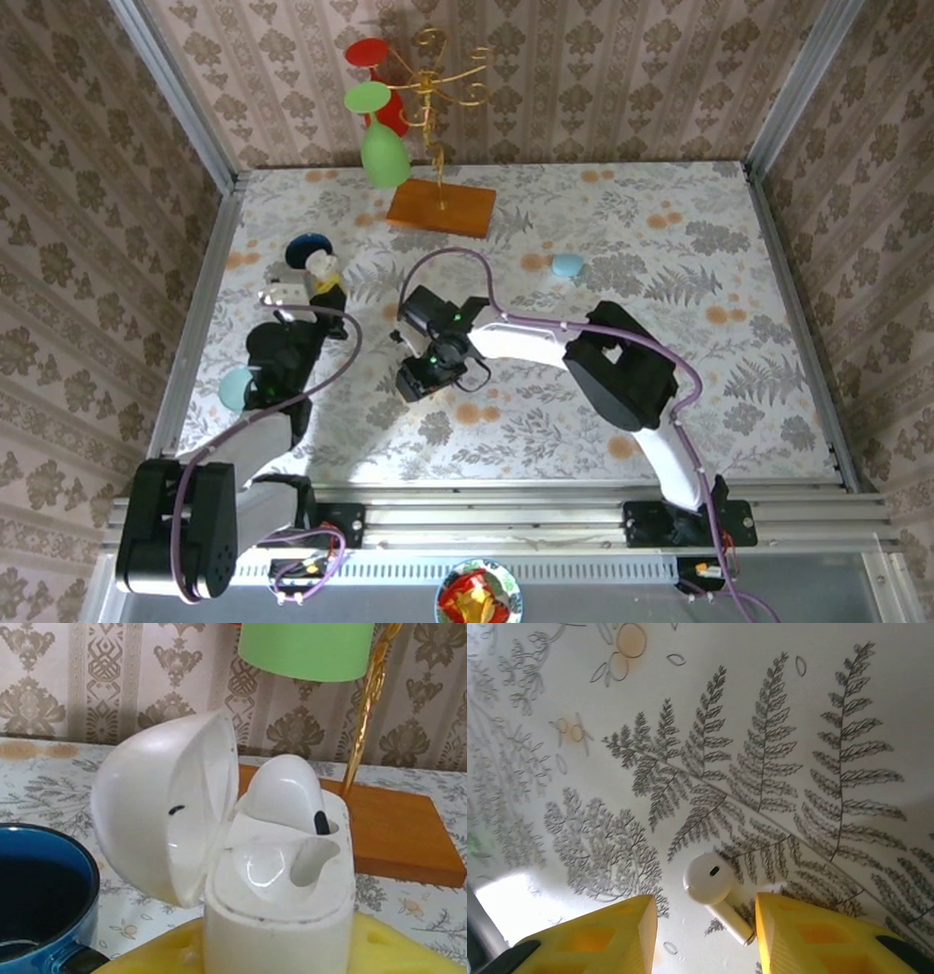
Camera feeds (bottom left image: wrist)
**How broad is the seated earbud at pixel (282, 793)?**
Just about 12 millimetres.

**Which has the larger depth value, the seated earbud at pixel (282, 793) or the white charging case at pixel (275, 906)?**
That would be the seated earbud.

**What's the distance to the lid at pixel (167, 803) from the camera position?**
Its depth is about 63 millimetres.

